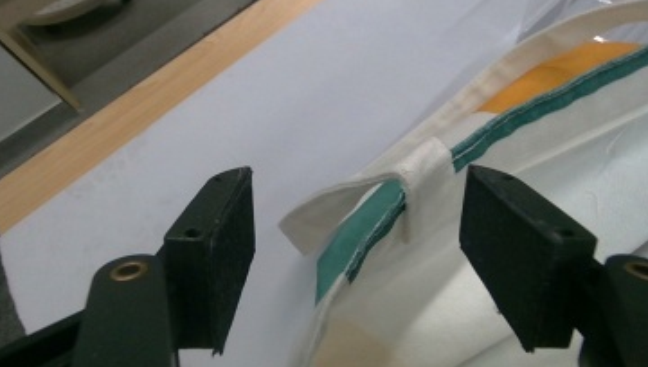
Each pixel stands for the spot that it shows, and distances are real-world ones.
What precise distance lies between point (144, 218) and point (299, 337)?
0.549ft

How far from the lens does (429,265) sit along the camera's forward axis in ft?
0.705

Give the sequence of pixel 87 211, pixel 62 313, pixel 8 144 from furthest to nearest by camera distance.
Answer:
pixel 8 144 → pixel 87 211 → pixel 62 313

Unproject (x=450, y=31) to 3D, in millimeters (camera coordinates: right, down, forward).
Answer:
(126, -151, 385)

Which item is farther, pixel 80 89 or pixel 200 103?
pixel 80 89

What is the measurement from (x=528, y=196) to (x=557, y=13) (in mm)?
382

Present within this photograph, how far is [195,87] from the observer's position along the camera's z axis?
426 mm

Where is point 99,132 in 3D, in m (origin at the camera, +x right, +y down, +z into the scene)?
(-0.241, -0.055, 0.413)

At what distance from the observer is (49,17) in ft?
4.640

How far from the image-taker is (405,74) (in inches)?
14.36

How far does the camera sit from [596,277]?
0.219 ft

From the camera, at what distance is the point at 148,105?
423 mm

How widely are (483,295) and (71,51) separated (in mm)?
1720

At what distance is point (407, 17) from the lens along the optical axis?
1.331 feet

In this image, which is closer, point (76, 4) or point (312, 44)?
point (312, 44)

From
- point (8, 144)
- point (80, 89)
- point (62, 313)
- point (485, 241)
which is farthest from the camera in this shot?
point (80, 89)

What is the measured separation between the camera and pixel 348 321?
207 mm

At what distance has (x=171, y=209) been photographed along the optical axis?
328 mm

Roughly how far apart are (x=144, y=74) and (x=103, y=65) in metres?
0.195

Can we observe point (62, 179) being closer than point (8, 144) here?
Yes

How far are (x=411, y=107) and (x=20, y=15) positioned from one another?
1.212m

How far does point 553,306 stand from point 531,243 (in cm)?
1.1

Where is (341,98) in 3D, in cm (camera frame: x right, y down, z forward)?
(1.6, -8.0, 36.2)
